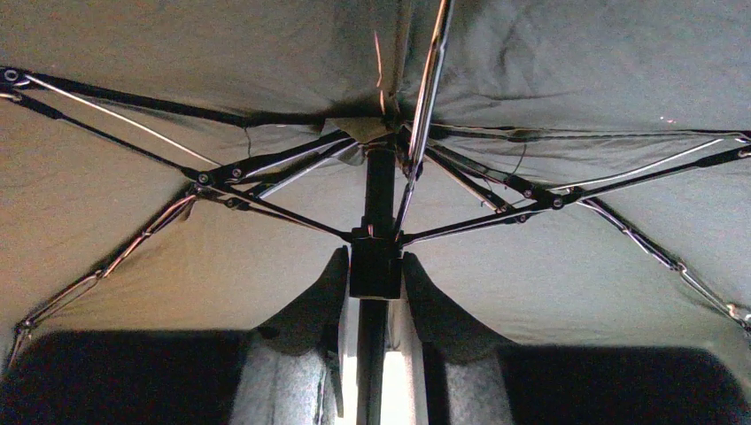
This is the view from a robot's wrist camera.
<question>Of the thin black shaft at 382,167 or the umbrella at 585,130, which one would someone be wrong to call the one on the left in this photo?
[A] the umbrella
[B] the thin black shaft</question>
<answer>[A]</answer>
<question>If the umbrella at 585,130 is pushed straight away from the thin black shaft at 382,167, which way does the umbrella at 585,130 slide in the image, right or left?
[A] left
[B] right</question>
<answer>[B]</answer>
